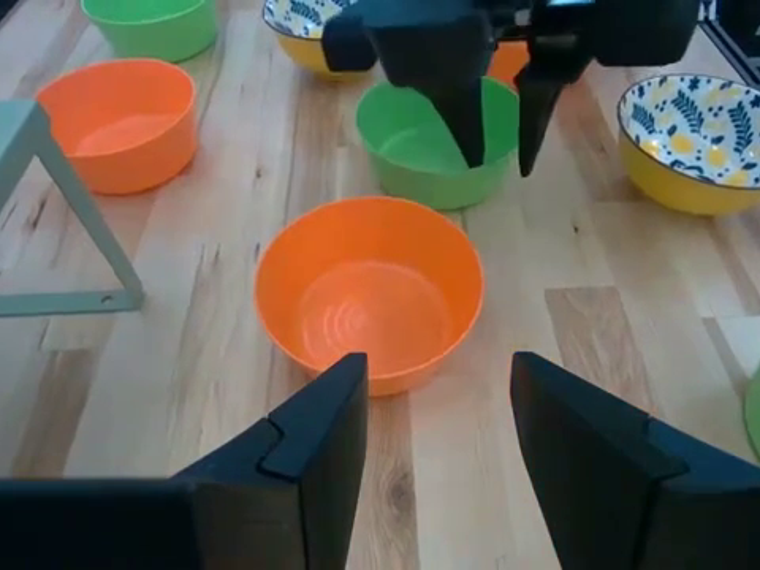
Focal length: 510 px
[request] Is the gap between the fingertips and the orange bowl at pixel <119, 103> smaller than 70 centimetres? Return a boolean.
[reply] True
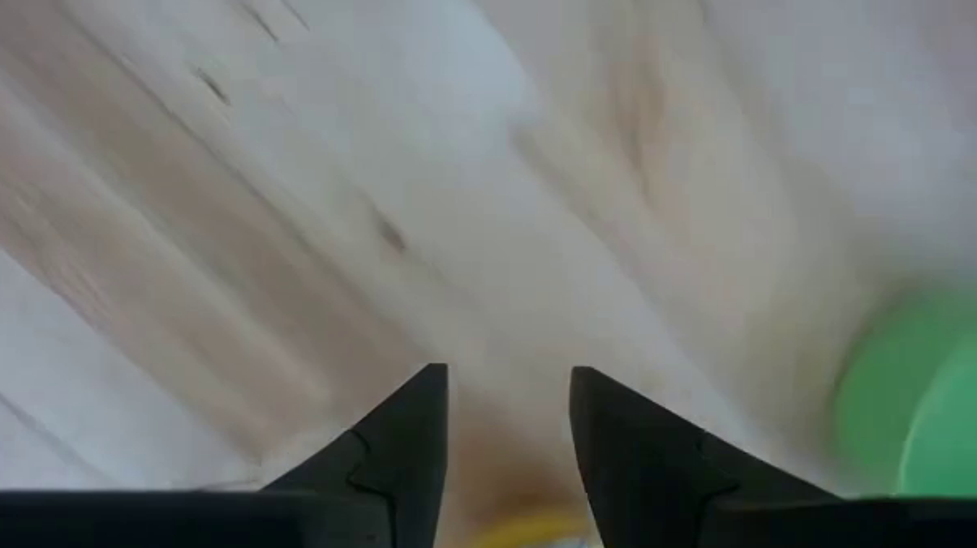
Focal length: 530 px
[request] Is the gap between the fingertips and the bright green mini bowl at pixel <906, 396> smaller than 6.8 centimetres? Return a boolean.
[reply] False
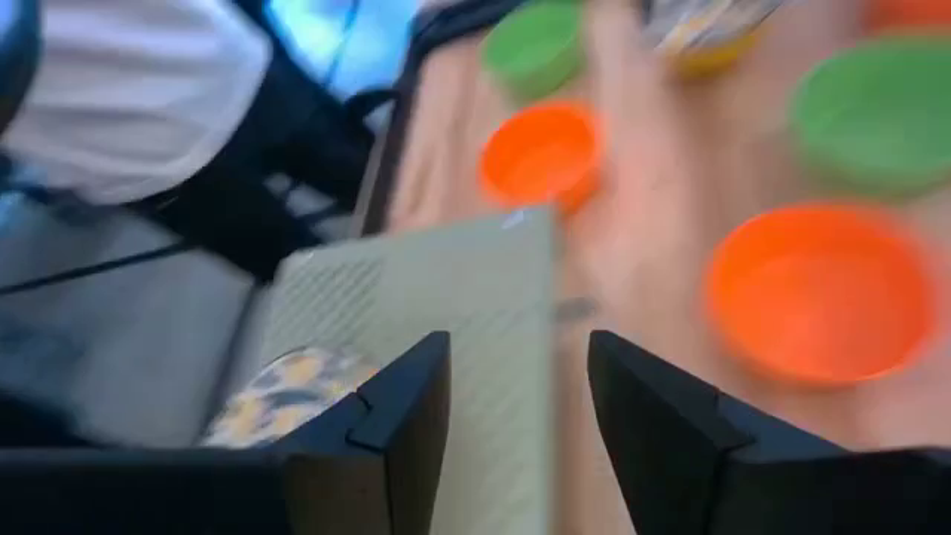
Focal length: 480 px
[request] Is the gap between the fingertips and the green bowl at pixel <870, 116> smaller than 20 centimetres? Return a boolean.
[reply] False
